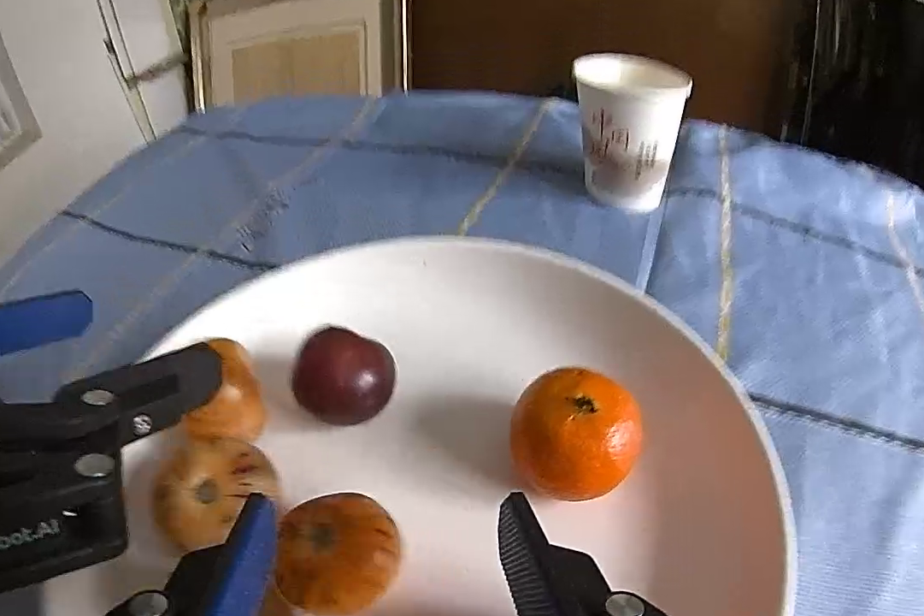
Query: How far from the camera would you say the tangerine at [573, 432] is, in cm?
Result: 15.3 cm.
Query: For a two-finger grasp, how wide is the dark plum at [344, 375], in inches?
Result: 1.5 in.
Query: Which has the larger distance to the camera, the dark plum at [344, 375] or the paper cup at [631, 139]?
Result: The paper cup.
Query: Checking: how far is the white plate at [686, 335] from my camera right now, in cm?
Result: 17.8 cm.
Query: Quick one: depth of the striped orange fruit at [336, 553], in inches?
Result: 5.3 in.
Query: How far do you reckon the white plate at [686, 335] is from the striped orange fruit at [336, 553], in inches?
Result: 5.9 in.
